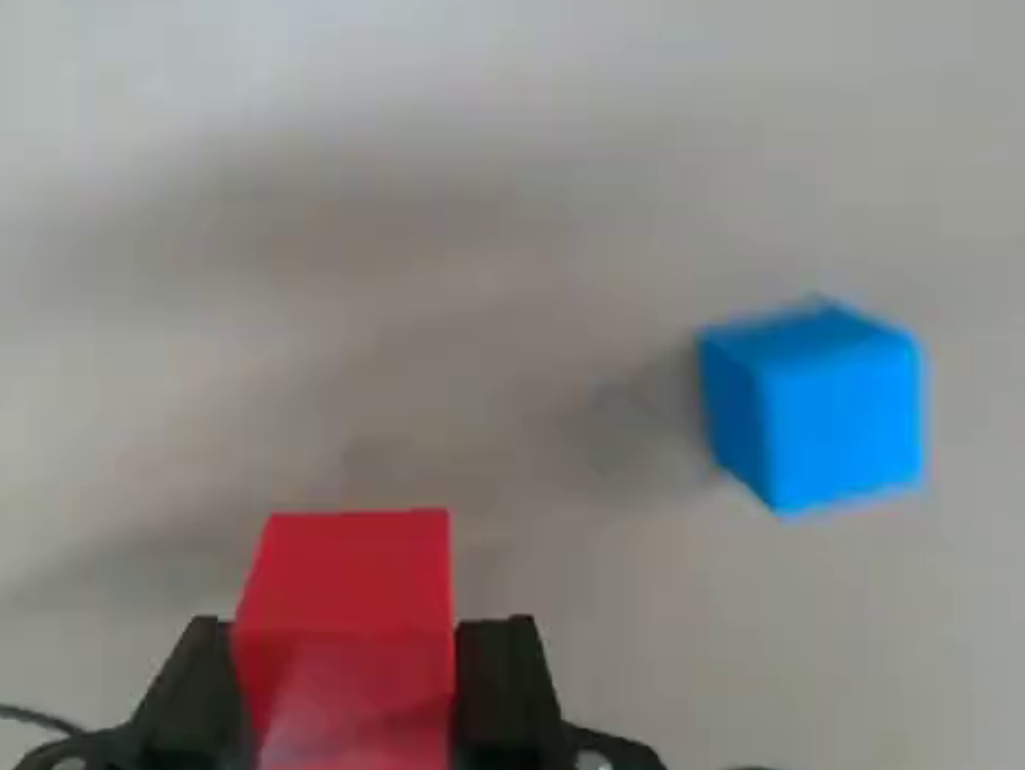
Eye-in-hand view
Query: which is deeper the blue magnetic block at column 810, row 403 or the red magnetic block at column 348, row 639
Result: the blue magnetic block
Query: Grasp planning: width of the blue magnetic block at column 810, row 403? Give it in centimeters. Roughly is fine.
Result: 5 centimeters
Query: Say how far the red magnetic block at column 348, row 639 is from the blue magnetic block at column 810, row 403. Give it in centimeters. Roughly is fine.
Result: 12 centimeters
